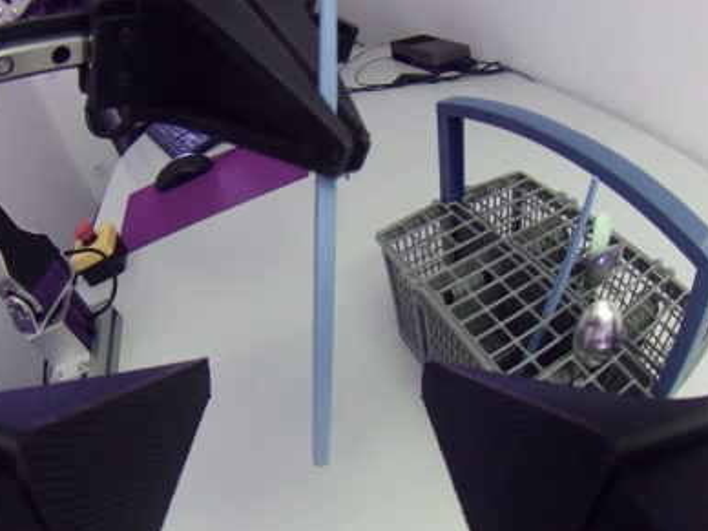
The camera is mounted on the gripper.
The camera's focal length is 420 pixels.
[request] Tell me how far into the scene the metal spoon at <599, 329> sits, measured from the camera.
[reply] 18.4 cm
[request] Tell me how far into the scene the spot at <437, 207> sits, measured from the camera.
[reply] 32.1 cm
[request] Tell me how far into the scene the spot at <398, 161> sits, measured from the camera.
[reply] 63.3 cm
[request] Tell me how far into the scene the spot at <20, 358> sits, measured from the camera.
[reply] 129.4 cm
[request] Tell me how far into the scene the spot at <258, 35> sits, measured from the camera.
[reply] 9.8 cm
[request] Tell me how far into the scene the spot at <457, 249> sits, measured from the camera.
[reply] 28.3 cm
